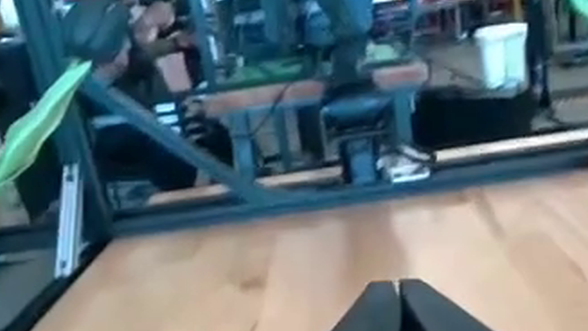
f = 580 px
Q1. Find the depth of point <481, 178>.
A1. 30.0 inches

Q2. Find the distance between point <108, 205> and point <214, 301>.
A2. 12.1 inches

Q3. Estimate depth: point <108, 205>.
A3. 31.9 inches

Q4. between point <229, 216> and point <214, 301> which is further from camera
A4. point <229, 216>

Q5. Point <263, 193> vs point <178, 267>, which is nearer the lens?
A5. point <178, 267>

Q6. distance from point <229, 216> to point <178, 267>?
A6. 5.3 inches

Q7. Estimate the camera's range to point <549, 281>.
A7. 19.1 inches

